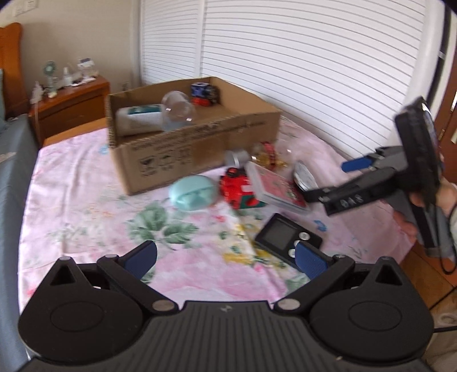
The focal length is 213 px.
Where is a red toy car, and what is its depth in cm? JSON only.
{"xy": [238, 187], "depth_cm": 25.4}
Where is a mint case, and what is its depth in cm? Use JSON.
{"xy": [193, 193], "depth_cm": 25.2}
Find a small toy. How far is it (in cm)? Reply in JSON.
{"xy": [203, 93], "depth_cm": 43.3}
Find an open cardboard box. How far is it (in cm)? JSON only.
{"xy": [200, 143], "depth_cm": 26.9}
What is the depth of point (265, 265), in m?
0.211
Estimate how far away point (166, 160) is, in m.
0.258
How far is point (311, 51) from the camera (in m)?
0.445
